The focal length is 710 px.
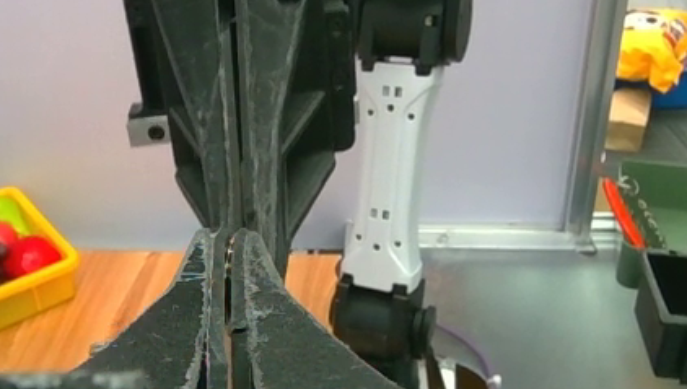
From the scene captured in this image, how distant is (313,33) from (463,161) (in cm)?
74.6

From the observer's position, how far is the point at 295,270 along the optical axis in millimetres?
907

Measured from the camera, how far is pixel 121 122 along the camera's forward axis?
924 millimetres

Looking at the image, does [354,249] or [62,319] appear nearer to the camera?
[354,249]

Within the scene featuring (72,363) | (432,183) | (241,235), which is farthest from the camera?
(432,183)

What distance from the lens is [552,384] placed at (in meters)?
0.742

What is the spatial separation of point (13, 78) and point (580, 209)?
0.763 m

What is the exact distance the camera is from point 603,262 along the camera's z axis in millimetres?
918

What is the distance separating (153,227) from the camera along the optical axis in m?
1.005

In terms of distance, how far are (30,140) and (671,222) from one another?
86.0 cm

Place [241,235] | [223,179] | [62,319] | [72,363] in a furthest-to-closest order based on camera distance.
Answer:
1. [62,319]
2. [72,363]
3. [223,179]
4. [241,235]

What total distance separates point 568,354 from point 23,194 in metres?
0.746

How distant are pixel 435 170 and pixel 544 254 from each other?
0.169 metres

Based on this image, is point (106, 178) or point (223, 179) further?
point (106, 178)

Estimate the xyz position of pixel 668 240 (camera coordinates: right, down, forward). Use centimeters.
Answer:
(39.3, 5.4, 93.7)

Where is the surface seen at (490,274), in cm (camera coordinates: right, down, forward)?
(17.4, 9.5, 89.7)

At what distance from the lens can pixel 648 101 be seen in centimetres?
304.6

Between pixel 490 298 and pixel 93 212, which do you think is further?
pixel 93 212

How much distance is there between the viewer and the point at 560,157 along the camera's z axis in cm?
93.3

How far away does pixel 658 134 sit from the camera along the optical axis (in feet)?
9.937

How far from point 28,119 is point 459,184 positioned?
59.3 centimetres

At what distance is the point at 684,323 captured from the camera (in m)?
0.706

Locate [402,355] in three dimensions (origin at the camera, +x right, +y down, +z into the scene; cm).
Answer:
(4.9, 14.1, 64.2)
